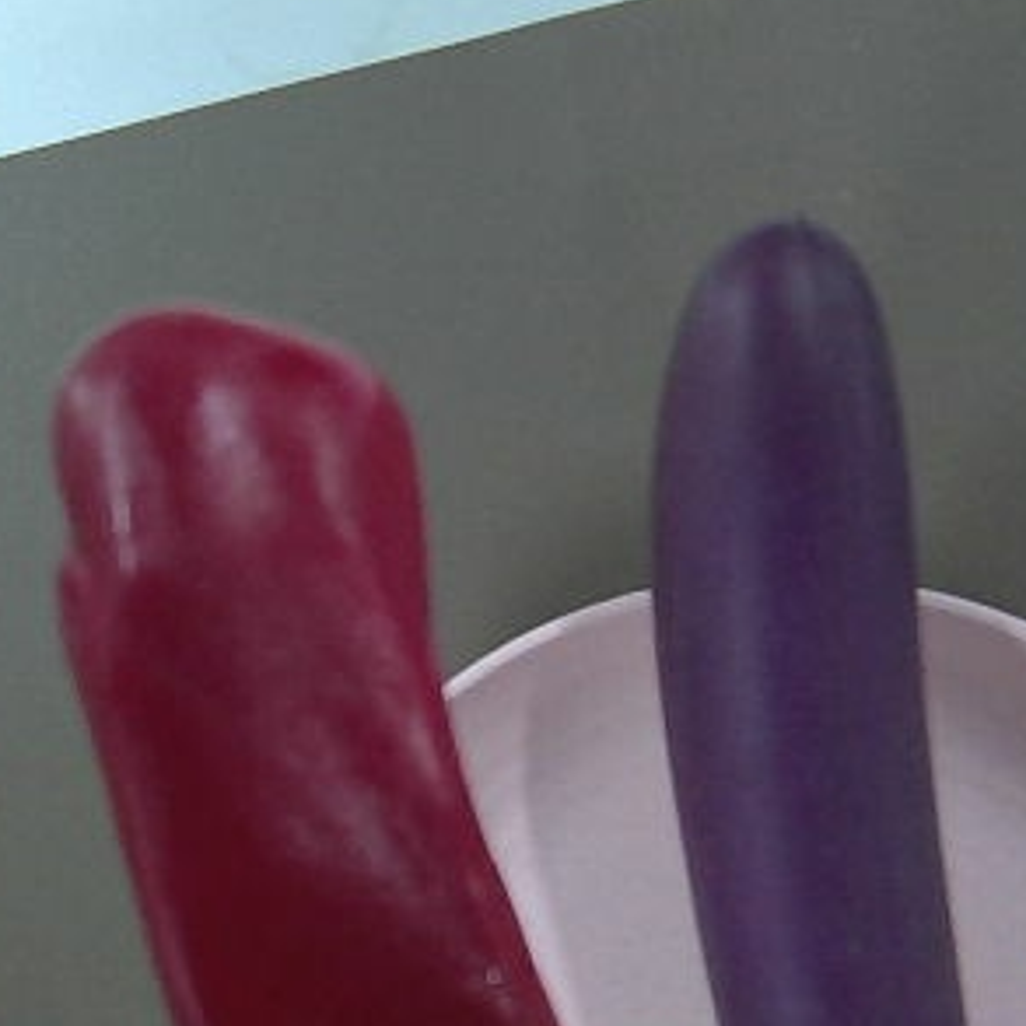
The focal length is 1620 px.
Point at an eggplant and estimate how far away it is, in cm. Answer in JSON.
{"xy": [786, 597], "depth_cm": 26.4}
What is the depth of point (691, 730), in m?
0.27
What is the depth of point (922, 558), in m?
0.31
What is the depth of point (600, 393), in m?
0.32
